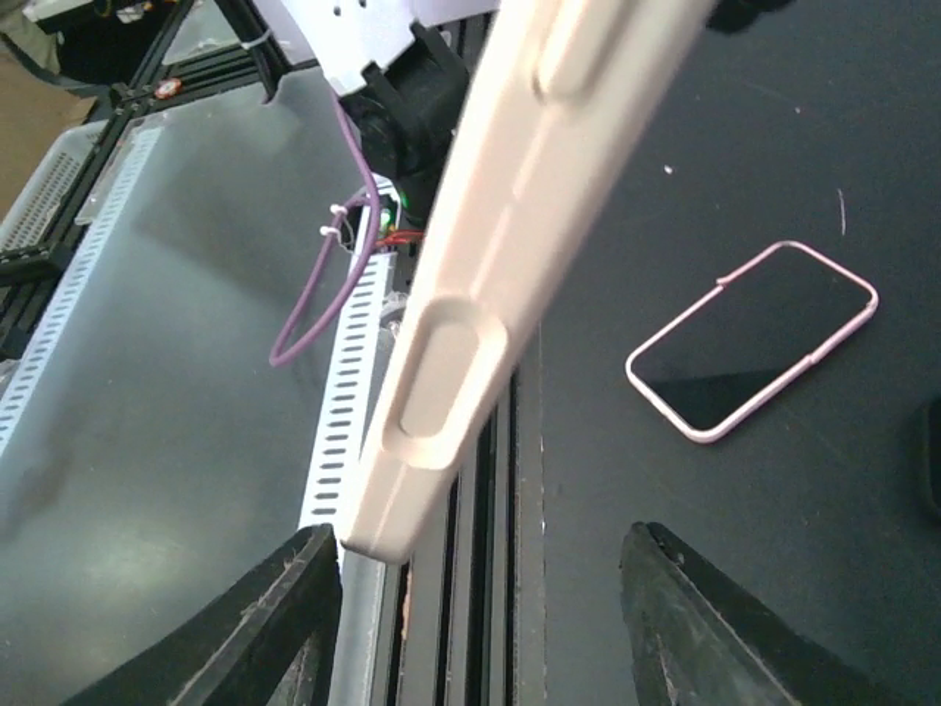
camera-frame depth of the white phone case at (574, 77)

The distance from the camera to the white phone case at (574, 77) is 0.038 metres.

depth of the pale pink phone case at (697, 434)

The distance from the camera to the pale pink phone case at (697, 434) is 0.343 metres.

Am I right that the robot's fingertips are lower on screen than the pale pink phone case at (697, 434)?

Yes.

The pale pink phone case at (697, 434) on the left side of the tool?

no

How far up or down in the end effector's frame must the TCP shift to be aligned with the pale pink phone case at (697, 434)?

In the tool frame, the vertical correction needed to align with the pale pink phone case at (697, 434) is 0.121 metres down.

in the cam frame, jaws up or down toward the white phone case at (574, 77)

For pointing at the white phone case at (574, 77), the required shift in the wrist image is up.

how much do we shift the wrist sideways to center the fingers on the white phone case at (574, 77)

Seen from the wrist camera, the white phone case at (574, 77) is offset from the fingertips by 0.005 metres to the right.

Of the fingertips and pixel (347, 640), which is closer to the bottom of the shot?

Pixel (347, 640) is nearer the bottom of the shot than the fingertips.

